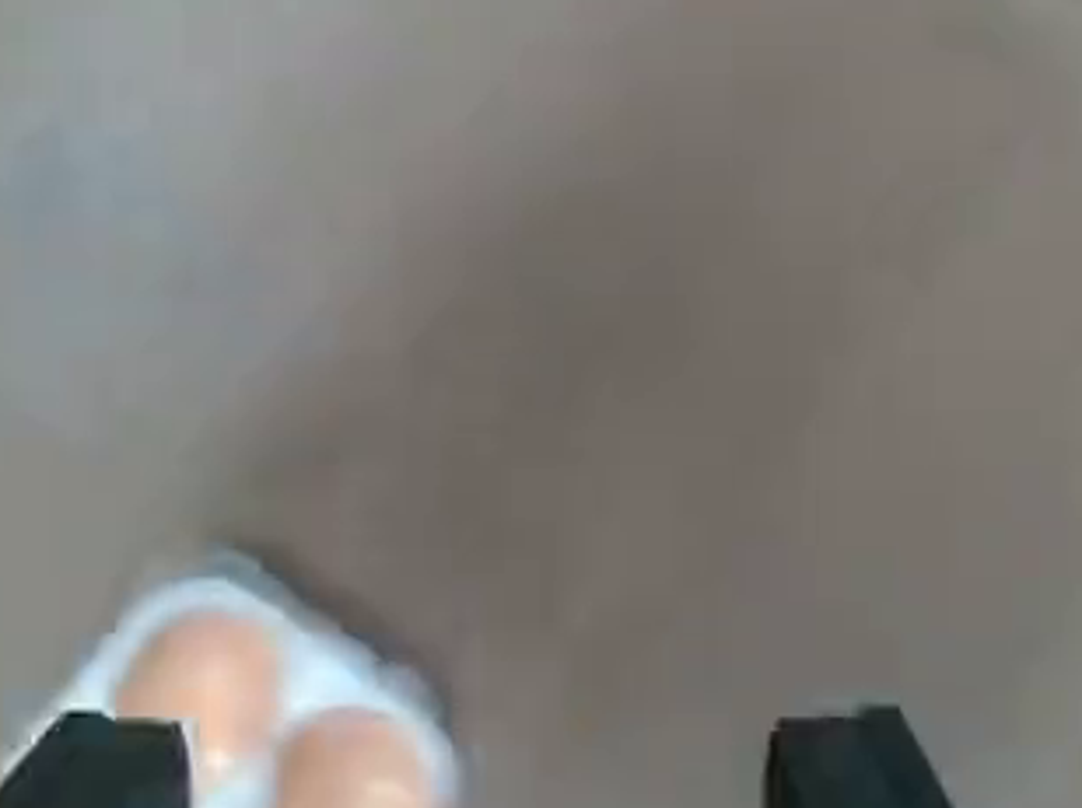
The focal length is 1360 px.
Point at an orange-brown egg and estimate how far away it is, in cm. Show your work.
Position in the image: (208, 673)
Edge pixels: (157, 633), (268, 744)
Size in pixels = √((268 − 157)² + (744 − 633)²) = 157 px
Real size ≈ 4.3 cm
Distance from the camera = focal length × real size ÷ size in pixels = 1360 × 4.3 ÷ 157 = 37.2 cm
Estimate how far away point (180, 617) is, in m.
0.353
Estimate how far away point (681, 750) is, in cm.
42.3
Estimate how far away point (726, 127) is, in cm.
39.5
